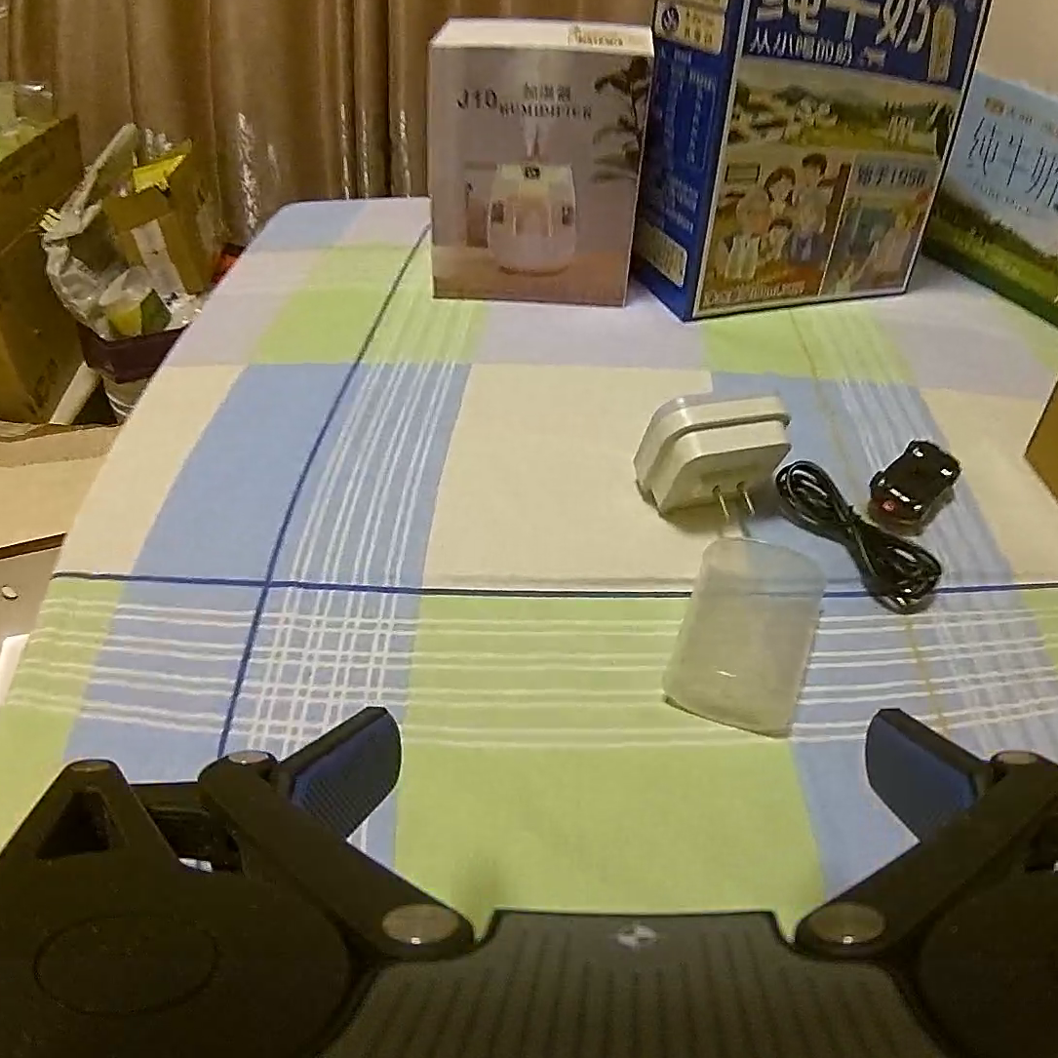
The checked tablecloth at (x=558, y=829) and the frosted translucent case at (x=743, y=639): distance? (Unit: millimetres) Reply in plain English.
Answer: In the real scene, the checked tablecloth and the frosted translucent case are separated by 113mm, point to point.
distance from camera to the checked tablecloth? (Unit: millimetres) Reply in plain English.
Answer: From the look of it, the checked tablecloth is 234mm from the camera.
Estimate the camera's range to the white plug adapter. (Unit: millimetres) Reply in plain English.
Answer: The white plug adapter appears at a camera distance of 305mm.
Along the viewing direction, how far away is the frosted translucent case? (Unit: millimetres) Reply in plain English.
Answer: Relative to the camera, the frosted translucent case sits at a depth of 301mm.
